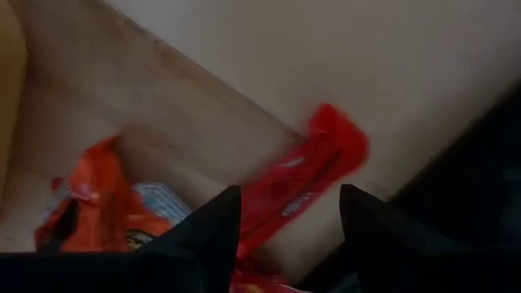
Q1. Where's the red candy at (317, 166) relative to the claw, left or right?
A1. Pretty sure it's right.

